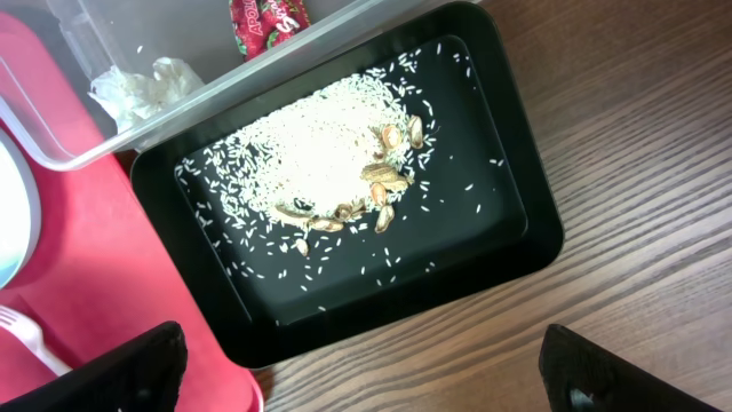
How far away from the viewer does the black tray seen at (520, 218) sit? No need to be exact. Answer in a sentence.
The black tray seen at (520, 218) sits about 29 cm away.
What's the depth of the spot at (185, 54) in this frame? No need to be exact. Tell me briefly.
About 28 cm.
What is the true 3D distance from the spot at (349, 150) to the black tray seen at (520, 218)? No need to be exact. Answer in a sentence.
The distance is about 14 cm.
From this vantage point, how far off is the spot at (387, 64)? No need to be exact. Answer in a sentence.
Its depth is about 27 cm.
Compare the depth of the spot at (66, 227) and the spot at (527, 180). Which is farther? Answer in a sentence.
That would be the spot at (66, 227).
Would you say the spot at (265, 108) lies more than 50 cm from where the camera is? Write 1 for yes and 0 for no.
0
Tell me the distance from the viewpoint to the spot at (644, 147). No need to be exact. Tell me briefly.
Roughly 27 cm from the viewpoint.
